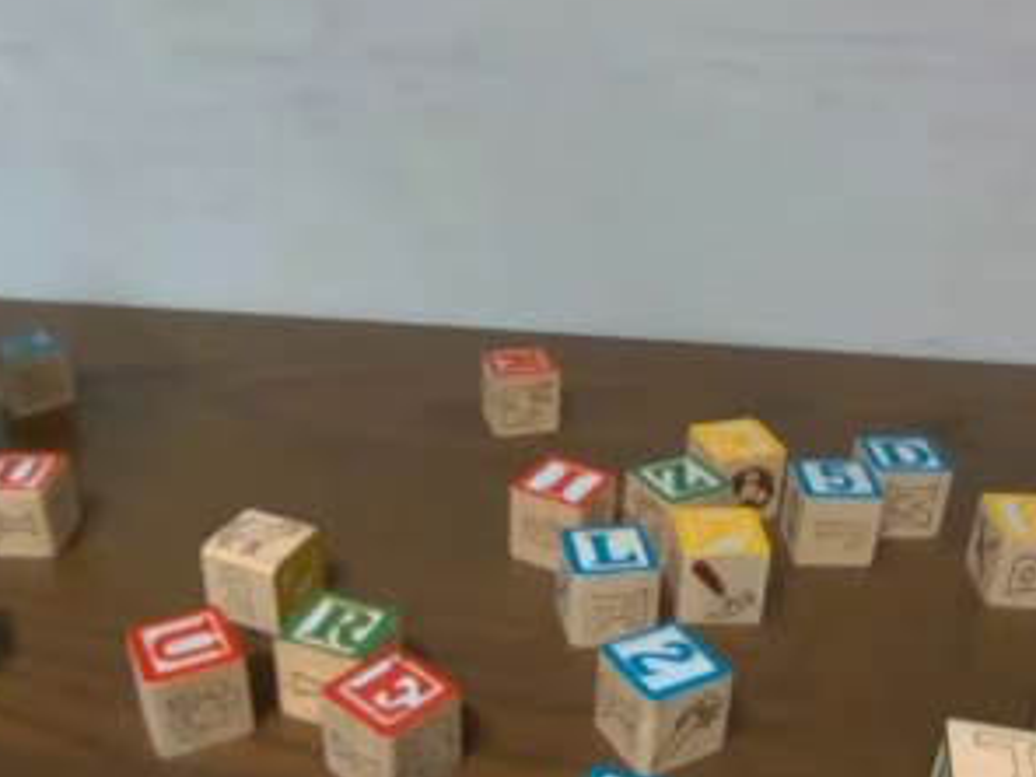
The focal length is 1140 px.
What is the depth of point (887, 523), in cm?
44.2
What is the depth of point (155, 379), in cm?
57.6
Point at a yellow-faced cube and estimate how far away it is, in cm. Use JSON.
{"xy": [1027, 533], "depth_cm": 39.5}
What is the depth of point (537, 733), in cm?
35.5
